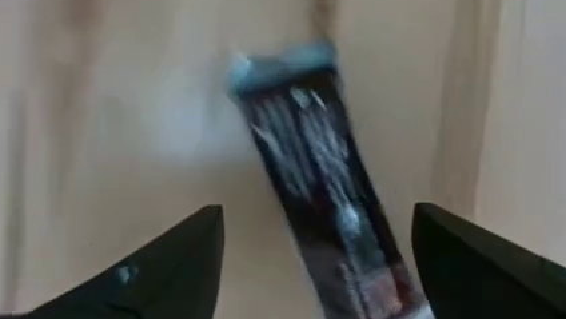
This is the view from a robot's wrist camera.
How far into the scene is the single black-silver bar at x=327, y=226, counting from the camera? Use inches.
4.5 in.
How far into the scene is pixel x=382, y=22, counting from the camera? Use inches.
4.8 in.
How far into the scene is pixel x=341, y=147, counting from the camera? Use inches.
4.6 in.
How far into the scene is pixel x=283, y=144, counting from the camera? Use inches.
4.5 in.
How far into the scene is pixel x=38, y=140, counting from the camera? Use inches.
5.0 in.
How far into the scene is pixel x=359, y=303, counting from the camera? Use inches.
4.6 in.
